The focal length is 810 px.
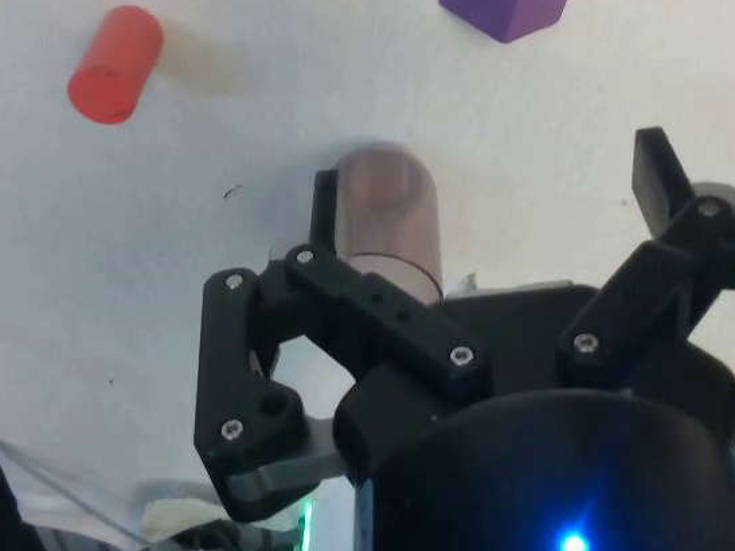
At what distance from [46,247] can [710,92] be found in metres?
0.39

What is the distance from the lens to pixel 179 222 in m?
0.49

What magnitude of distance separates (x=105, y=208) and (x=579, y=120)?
275mm

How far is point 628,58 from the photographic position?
0.40 m

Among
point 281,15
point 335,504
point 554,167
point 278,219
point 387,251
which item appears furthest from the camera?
point 335,504

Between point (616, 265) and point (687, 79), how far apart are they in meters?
0.13

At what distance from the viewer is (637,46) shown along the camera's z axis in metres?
0.40

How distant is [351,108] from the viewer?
42.8 centimetres

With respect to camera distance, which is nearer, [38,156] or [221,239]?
[38,156]

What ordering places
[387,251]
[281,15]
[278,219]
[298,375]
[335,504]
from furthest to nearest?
[335,504]
[298,375]
[278,219]
[281,15]
[387,251]

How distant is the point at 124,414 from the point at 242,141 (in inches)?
11.22

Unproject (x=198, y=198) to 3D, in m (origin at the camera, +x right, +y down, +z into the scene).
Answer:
(-0.099, -0.045, 0.477)

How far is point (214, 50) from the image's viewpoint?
0.41m

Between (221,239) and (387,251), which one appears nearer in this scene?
(387,251)

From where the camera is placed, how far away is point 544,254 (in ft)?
1.62

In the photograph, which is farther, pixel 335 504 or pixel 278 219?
pixel 335 504

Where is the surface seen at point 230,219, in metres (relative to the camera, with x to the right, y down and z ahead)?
(-0.082, -0.033, 0.487)

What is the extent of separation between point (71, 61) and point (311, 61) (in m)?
0.12

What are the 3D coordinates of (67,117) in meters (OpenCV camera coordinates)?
(-0.161, -0.085, 0.443)

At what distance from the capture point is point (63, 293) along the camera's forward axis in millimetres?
541

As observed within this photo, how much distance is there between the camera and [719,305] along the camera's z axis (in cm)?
51.7

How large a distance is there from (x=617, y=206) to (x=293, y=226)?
18.7 centimetres

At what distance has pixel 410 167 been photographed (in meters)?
0.45
